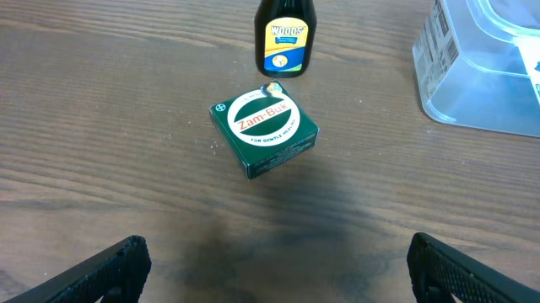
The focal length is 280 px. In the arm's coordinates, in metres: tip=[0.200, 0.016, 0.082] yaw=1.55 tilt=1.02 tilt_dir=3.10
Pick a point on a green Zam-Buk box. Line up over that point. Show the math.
Green Zam-Buk box: at (268, 130)
Where the gripper would land: (263, 283)
Offset right in the image ≈ 0.001 m
Offset up in the image ≈ 0.103 m
Image right, in the arm's axes = (cos(yaw), sin(yaw)) = (cos(1.55), sin(1.55)) = (0.021, 1.000)
Image up, in the arm's axes = (-sin(yaw), cos(yaw)) = (-1.000, 0.021)
Move = offset right · image right + offset up · image up = 0.001 · (0.021, 1.000) + 0.103 · (-1.000, 0.021) = (-0.103, 0.003) m
New position = tip + move = (0.200, 0.016) + (-0.103, 0.003) = (0.097, 0.019) m
Length of the move = √((-0.103)² + 0.003²) = 0.103 m
Lined up to begin with (within 0.02 m)? 0.103 ≥ 0.02, so no
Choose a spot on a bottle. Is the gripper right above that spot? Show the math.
Bottle: at (285, 18)
Where the gripper would land: (263, 283)
Offset right in the image ≈ 0.012 m
Offset up in the image ≈ 0.186 m
Image right, in the arm's axes = (cos(yaw), sin(yaw)) = (cos(1.55), sin(1.55)) = (0.021, 1.000)
Image up, in the arm's axes = (-sin(yaw), cos(yaw)) = (-1.000, 0.021)
Move = offset right · image right + offset up · image up = 0.012 · (0.021, 1.000) + 0.186 · (-1.000, 0.021) = (-0.186, 0.016) m
New position = tip + move = (0.200, 0.016) + (-0.186, 0.016) = (0.014, 0.032) m
Length of the move = √((-0.186)² + 0.016²) = 0.187 m
Lined up (within 0.02 m)? 0.187 ≥ 0.02, so no
